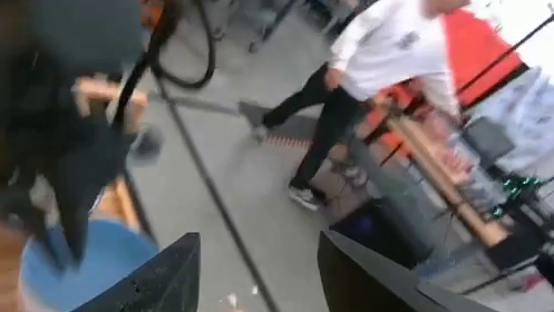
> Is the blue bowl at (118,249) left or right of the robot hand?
left
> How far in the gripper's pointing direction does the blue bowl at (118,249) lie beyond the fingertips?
30.4 centimeters
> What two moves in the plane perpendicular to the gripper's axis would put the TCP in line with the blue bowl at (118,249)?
left 14.5 centimeters; down 18.2 centimeters
